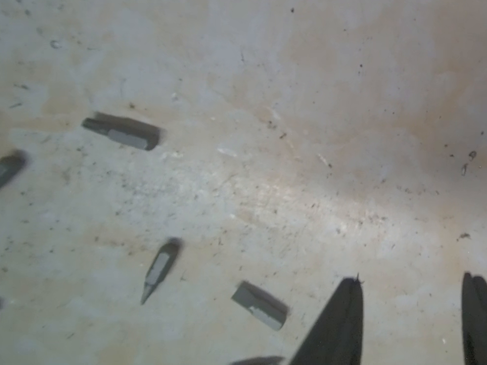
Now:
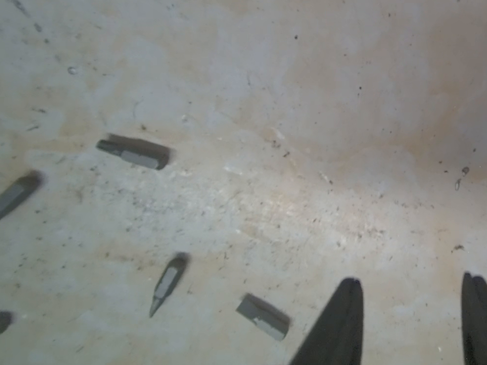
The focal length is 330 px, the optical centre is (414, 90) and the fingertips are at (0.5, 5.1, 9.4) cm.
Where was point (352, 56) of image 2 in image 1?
[352, 31]
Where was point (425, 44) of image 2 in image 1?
[430, 18]
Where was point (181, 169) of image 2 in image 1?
[172, 150]
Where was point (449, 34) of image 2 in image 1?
[456, 9]
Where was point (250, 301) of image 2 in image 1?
[246, 289]
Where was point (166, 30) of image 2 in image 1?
[154, 1]
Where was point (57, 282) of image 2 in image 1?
[45, 266]
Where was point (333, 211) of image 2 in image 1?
[332, 196]
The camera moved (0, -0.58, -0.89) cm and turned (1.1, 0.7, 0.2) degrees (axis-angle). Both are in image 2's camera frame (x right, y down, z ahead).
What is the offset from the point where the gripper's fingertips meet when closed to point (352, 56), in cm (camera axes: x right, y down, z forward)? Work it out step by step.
In image 1: (352, 31)
Lens distortion: small
Corrected for the turn = (352, 31) rotated by (-1.1, -0.7, -0.2) degrees = (348, 38)
Shift in y = 38 - 56 = -18 px
Pixels from centre = 38 - 90 = -52 px
Depth = (focal length * move down - pixels from centre * move ahead) / shift = (330 * (-0.58) - (-52) * (-0.89)) / (-18) = (-191.4 - 46.28) / (-18) = -237.68 / (-18) = 13.2 cm
Right of the camera = (x - centre x) * depth / focal length = (352 - 414) * 13.2 / 330 = -2.5 cm
Down from the camera = (y - centre y) * depth / focal length = (56 - 90) * 13.2 / 330 = -1.4 cm
Offset = (right, down, depth) - fingertips = (-2.5, -1.4, 13.2) - (0.5, 5.1, 9.4) = (-3.0, -6.5, 3.8) cm
Is that point where the fingertips would close? no
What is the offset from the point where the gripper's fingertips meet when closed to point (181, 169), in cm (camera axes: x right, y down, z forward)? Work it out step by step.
In image 1: (172, 150)
Lens distortion: small
Corrected for the turn = (172, 150) rotated by (-1.1, -0.7, -0.2) degrees = (165, 158)
Shift in x = 165 - 181 = -16 px
Pixels from centre = 165 - 414 = -249 px
Depth = (focal length * move right - pixels from centre * move ahead) / shift = (330 * 0 - (-249) * (-0.89)) / (-16) = (0 - 221.61) / (-16) = -221.61 / (-16) = 13.9 cm
Right of the camera ≈ -9.8 cm
Down from the camera ≈ 3.1 cm
Offset = (right, down, depth) - fingertips = (-9.8, 3.1, 13.9) - (0.5, 5.1, 9.4) = (-10.3, -2.0, 4.5) cm
Is that point where the fingertips would close? no
